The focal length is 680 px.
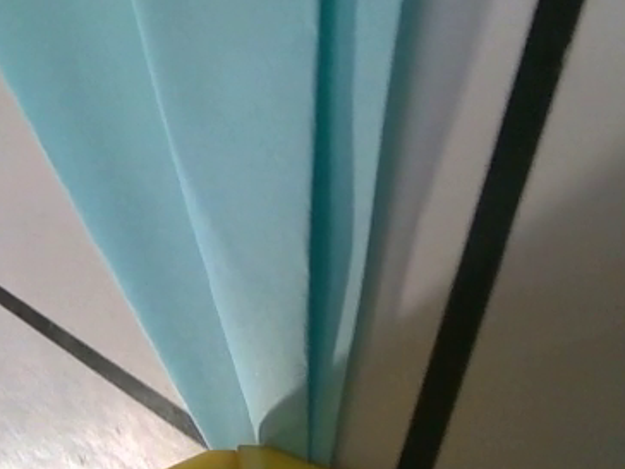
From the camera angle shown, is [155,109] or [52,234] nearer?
[155,109]

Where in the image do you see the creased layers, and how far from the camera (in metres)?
(224, 76), 0.079 metres

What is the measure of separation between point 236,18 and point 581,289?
4.6cm

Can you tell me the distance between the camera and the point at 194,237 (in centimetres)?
8.9

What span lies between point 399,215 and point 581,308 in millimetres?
19

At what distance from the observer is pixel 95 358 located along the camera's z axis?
0.358 ft

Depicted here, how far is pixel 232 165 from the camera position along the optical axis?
0.266 ft

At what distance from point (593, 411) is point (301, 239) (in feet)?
0.111

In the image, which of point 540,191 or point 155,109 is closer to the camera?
point 540,191

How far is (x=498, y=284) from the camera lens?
0.228 feet

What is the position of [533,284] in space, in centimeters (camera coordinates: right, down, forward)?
(2.1, 0.5, 6.8)

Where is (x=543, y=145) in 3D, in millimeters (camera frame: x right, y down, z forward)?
(21, -8, 64)

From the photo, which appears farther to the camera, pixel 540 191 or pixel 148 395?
pixel 148 395

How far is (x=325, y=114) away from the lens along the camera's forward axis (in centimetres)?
7.5

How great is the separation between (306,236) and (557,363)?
29 millimetres

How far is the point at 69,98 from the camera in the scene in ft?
0.317

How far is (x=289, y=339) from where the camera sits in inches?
3.26

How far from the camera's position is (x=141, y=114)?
89mm
